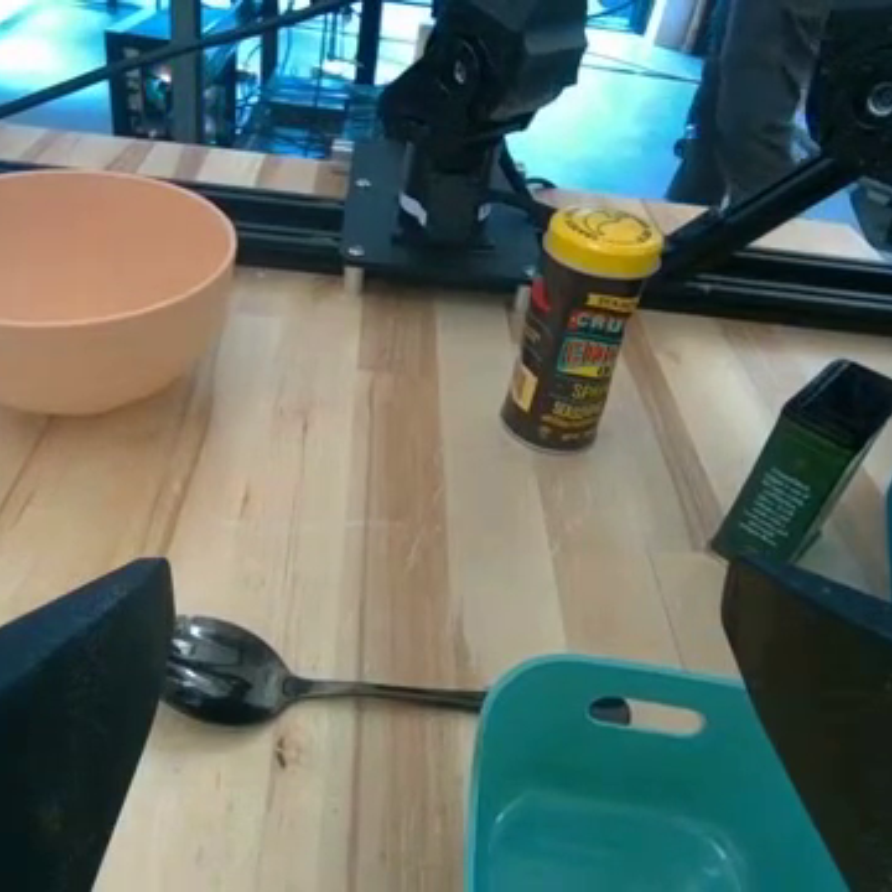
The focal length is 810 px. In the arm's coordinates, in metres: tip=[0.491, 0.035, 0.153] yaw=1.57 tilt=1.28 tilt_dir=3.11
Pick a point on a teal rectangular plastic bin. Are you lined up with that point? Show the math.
Teal rectangular plastic bin: pixel (618, 806)
Spot straight below the gripper: below the picture
Offset right in the picture ≈ 0.075 m
Offset up in the picture ≈ 0.058 m
Picture right, in the arm's axes = (cos(yaw), sin(yaw)) = (cos(1.57), sin(1.57)) = (0.001, 1.000)
Picture up, in the arm's axes = (-sin(yaw), cos(yaw)) = (-1.000, 0.001)
Move = offset right × picture right + offset up × picture up = 0.075 × (0.001, 1.000) + 0.058 × (-1.000, 0.001) = (-0.058, 0.075) m
New position = tip + move = (0.491, 0.035) + (-0.058, 0.075) = (0.433, 0.110) m
Length of the move = √((-0.058)² + 0.075²) = 0.095 m
Lined up (within 0.02 m)? 0.095 ≥ 0.02, so no
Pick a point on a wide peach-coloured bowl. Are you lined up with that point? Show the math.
Wide peach-coloured bowl: pixel (55, 271)
Spot straight below the gripper: below the picture
Offset right in the picture ≈ -0.171 m
Offset up in the picture ≈ 0.308 m
Picture right, in the arm's axes = (cos(yaw), sin(yaw)) = (cos(1.57), sin(1.57)) = (0.001, 1.000)
Picture up, in the arm's axes = (-sin(yaw), cos(yaw)) = (-1.000, 0.001)
Move = offset right × picture right + offset up × picture up = -0.171 × (0.001, 1.000) + 0.308 × (-1.000, 0.001) = (-0.308, -0.171) m
New position = tip + move = (0.491, 0.035) + (-0.308, -0.171) = (0.183, -0.136) m
Length of the move = √((-0.308)² + (-0.171)²) = 0.352 m
Lined up (within 0.02 m)? 0.352 ≥ 0.02, so no
